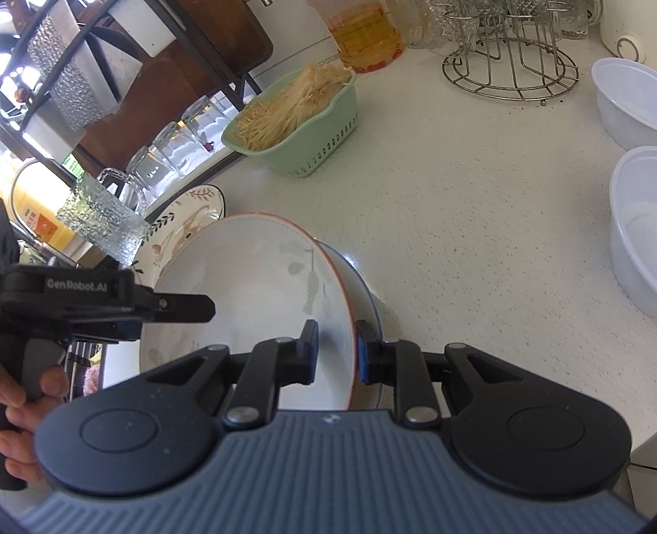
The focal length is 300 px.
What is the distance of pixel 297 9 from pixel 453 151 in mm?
358

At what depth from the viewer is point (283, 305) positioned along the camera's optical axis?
0.18 m

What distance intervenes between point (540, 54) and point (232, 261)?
0.40 meters

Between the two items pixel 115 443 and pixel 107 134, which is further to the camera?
pixel 107 134

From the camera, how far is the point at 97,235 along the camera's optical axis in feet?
1.07

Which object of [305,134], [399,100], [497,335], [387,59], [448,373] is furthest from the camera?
[387,59]

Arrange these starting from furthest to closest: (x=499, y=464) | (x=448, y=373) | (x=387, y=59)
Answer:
(x=387, y=59), (x=448, y=373), (x=499, y=464)

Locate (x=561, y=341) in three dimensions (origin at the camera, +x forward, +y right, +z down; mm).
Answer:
(134, 132, 52)

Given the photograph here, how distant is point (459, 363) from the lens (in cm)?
7.6

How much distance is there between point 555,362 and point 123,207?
1.629ft

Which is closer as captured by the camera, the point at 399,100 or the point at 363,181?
the point at 363,181

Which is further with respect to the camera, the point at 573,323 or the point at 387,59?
the point at 387,59

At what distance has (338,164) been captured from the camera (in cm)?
29.4

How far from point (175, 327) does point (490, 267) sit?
22.1cm

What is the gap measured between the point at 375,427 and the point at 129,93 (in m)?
0.52

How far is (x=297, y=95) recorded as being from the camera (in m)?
0.24

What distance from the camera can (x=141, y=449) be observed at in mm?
38

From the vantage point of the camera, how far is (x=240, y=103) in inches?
13.00

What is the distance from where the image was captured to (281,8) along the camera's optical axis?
14.03 inches

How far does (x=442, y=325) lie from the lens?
0.17 meters

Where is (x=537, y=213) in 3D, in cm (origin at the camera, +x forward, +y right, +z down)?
(17.8, 14.4, -2.7)

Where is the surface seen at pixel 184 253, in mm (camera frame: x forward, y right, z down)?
(201, -107, 1)

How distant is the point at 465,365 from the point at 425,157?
21.4 centimetres
